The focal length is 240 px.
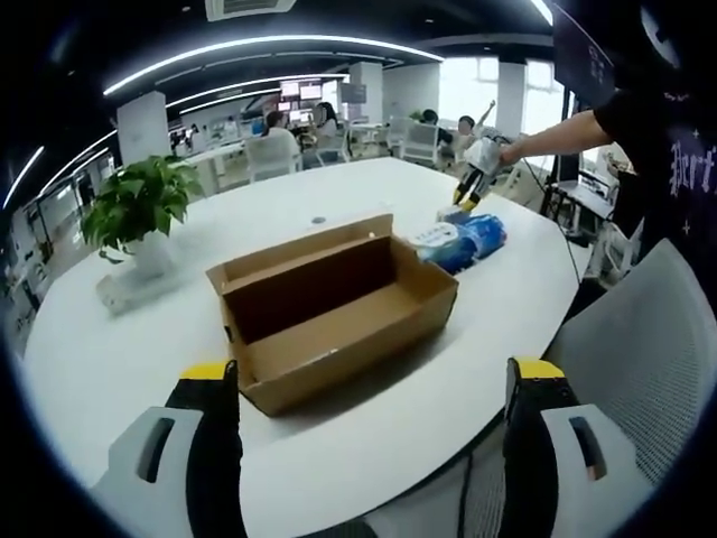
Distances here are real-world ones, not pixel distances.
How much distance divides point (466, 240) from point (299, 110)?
3.522 m

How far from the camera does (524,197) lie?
2.426 m

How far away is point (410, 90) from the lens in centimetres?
505.1

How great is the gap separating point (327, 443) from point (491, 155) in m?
0.571

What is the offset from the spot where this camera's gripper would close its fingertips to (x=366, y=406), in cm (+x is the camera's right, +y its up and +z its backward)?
(0.1, -12.7, -12.7)

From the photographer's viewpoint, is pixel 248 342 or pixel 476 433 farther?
pixel 248 342

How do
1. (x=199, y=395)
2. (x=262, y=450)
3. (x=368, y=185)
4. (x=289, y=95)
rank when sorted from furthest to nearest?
1. (x=289, y=95)
2. (x=368, y=185)
3. (x=262, y=450)
4. (x=199, y=395)

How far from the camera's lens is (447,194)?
2.682 feet

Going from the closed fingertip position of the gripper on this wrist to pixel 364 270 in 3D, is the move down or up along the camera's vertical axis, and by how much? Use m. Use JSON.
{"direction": "up", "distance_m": 0.034}

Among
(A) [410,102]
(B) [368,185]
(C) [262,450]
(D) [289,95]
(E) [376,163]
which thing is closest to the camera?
(C) [262,450]

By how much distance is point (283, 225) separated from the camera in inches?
24.67

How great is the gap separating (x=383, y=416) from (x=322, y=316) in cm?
18.5

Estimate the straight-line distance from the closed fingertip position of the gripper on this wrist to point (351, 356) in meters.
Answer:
0.128

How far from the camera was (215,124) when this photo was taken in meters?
4.610

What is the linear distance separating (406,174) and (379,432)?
3.304 ft

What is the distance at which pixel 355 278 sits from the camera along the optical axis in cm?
39.4

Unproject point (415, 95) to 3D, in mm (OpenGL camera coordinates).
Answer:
(1222, 4307, -5042)

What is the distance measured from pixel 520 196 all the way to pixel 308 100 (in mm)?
3223

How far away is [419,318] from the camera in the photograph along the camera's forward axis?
277 mm

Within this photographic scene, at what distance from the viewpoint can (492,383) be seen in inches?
10.26

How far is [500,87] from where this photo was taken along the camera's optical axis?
11.395 feet

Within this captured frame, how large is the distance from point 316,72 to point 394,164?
6547 millimetres

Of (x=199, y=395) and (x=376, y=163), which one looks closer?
(x=199, y=395)

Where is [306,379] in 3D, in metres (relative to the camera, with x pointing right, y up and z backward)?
(-0.064, -0.123, -0.220)

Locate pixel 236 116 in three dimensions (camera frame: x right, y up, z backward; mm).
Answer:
(-3550, 3912, -4818)

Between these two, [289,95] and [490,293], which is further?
[289,95]

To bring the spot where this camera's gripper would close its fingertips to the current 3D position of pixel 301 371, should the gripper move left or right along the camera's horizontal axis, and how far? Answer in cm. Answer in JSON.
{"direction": "left", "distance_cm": 6.2}
